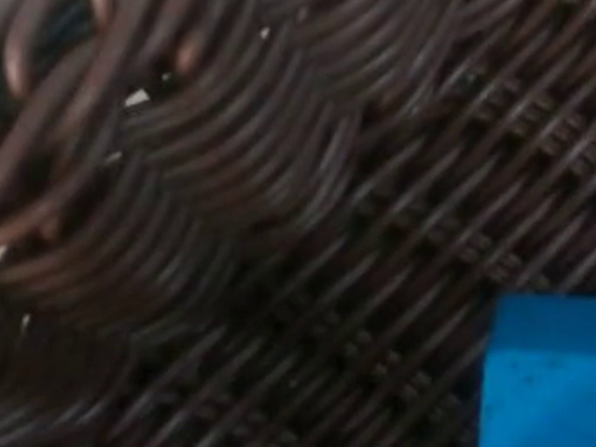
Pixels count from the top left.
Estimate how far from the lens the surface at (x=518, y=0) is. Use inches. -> 6.7
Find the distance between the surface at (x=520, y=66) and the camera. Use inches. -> 6.8
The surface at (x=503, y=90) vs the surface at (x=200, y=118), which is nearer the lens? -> surface at (x=200, y=118)
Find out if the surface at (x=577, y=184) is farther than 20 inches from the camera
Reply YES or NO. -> NO.
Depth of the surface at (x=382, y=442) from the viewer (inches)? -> 6.3
